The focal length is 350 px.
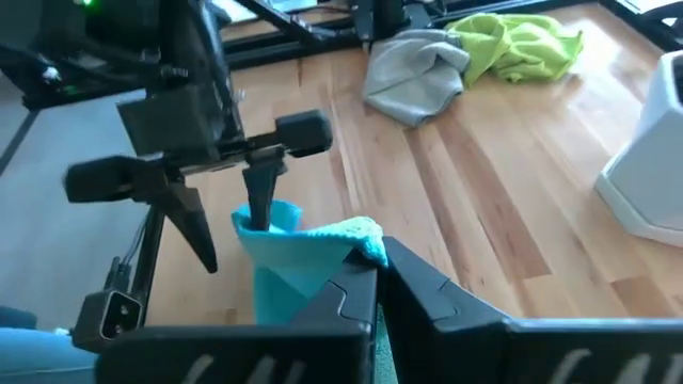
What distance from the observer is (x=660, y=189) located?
0.299 metres

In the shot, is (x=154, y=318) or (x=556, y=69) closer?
(x=154, y=318)

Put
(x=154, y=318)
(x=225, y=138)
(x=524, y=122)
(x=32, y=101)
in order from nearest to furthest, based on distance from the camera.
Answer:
(x=225, y=138), (x=154, y=318), (x=524, y=122), (x=32, y=101)

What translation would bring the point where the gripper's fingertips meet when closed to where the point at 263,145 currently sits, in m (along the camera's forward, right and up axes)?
(0.136, -0.069, 0.052)

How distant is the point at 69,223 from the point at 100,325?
4.818 ft

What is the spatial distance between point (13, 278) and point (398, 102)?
159.8 cm

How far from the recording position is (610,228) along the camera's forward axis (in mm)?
346

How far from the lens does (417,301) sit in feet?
0.215

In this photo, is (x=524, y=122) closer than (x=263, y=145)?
No

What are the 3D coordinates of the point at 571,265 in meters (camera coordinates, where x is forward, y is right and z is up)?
(0.328, 0.216, -0.069)

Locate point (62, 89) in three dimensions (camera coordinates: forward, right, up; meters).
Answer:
(0.563, -0.465, 0.171)

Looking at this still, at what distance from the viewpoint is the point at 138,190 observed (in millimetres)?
220

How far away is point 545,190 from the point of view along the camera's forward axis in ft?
1.251

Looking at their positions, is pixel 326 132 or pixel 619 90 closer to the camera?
pixel 326 132

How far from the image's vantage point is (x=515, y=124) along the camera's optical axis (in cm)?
44.6

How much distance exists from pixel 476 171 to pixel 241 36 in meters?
0.476

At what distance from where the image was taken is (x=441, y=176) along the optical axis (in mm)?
407

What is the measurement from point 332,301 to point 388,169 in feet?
1.194

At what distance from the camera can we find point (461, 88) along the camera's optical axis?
47.3cm

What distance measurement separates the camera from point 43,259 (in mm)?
1320

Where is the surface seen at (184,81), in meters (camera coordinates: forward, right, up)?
(0.212, -0.099, 0.069)

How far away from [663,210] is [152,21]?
41.9cm

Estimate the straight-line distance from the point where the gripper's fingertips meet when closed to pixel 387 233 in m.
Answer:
0.263

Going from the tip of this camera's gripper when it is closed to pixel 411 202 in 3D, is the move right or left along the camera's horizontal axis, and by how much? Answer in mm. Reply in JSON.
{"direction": "right", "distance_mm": 64}

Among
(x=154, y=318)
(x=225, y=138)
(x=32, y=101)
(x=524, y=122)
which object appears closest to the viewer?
(x=225, y=138)

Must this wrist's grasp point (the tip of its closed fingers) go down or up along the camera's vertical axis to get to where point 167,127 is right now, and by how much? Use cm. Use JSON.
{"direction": "up", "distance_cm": 5.9}

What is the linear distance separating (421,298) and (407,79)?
473mm
